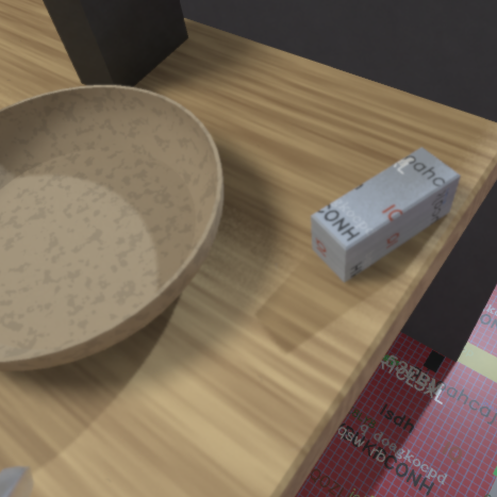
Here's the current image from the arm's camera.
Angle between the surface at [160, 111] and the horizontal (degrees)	78
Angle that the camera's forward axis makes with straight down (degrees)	36
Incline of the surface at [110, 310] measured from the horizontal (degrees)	0
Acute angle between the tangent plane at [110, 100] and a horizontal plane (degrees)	80
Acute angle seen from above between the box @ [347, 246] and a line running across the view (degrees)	33
